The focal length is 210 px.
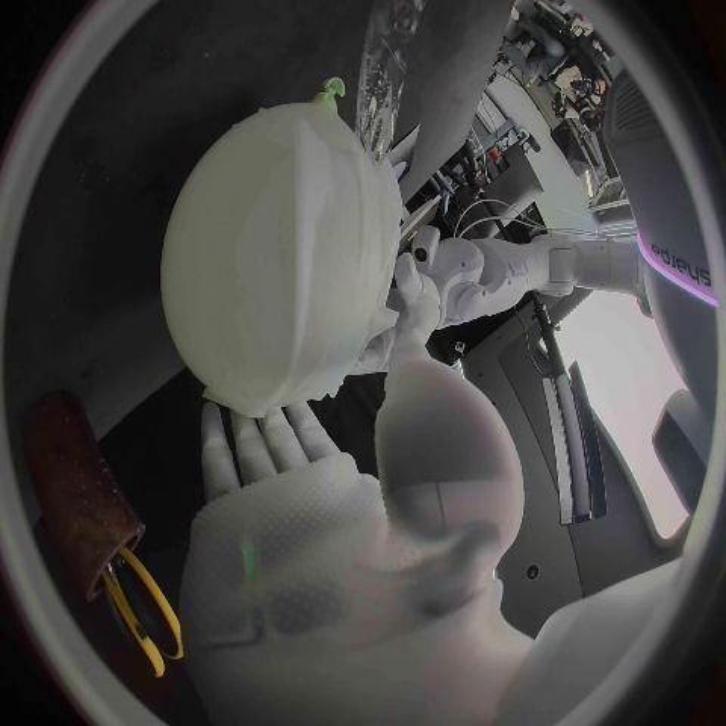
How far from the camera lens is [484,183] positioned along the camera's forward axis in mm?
1031
